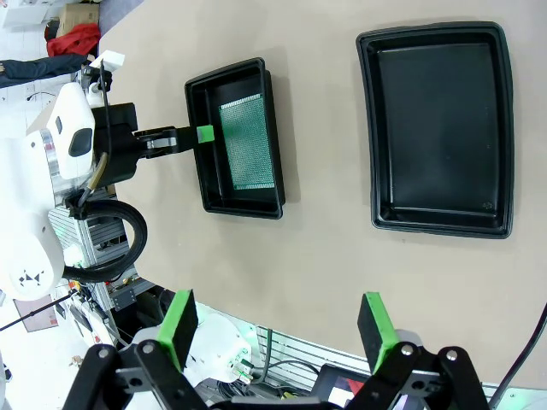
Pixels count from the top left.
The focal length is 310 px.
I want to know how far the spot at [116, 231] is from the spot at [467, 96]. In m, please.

2.282 meters

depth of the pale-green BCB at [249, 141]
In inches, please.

15.4 inches

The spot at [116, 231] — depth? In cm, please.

206.2 centimeters

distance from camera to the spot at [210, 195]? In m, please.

0.438 meters

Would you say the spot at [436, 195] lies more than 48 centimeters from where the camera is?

No

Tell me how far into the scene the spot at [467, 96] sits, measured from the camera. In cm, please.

22.9 centimeters

